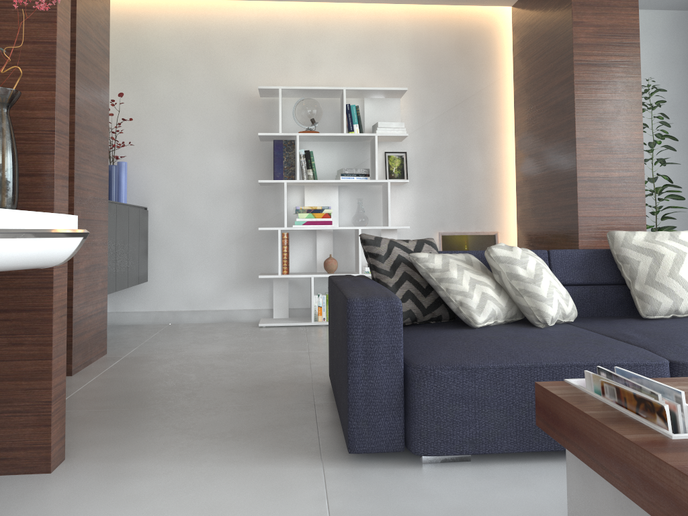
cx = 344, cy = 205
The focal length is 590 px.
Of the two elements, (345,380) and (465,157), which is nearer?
(345,380)

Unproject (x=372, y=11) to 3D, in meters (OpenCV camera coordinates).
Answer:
(0.24, -1.60, 4.92)

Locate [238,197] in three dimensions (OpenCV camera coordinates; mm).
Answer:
(-848, -57, 4757)

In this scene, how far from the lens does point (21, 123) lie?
70.0 inches

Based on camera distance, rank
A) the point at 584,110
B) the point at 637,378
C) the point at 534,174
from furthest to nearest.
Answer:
the point at 534,174, the point at 584,110, the point at 637,378

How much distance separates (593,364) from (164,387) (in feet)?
6.09

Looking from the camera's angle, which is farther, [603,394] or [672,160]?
[672,160]

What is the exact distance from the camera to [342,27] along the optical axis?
16.1ft

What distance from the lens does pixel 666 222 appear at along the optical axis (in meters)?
4.92

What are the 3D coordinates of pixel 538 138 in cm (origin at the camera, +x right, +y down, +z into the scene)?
(143, -49, 438)

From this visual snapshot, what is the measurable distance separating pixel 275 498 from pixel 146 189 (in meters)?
3.54

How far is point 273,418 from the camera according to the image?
7.35 feet

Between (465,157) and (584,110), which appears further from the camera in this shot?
(465,157)

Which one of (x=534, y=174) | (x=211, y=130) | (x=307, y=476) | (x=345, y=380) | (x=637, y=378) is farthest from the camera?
(x=211, y=130)

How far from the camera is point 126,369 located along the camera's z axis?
3072 millimetres

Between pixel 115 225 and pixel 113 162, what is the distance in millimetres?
878

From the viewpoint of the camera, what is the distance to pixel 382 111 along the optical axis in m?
4.86

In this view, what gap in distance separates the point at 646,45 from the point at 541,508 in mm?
4567

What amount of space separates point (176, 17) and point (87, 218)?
7.40 feet

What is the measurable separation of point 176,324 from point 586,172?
3.17 metres

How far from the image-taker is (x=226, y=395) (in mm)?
2564

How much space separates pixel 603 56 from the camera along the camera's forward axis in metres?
3.85

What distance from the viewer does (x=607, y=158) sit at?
3.81m
